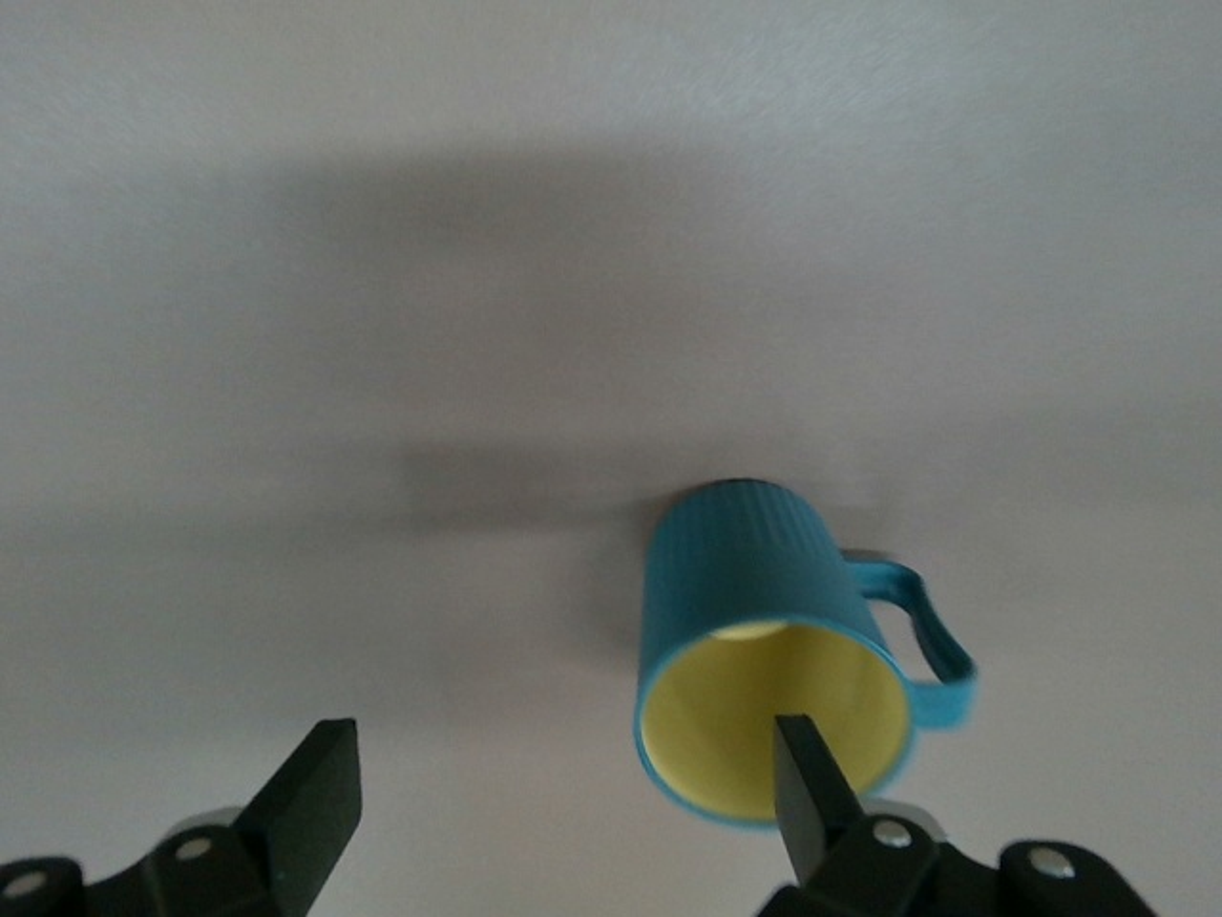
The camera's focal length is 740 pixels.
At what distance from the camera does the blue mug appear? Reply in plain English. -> 20.4 cm.
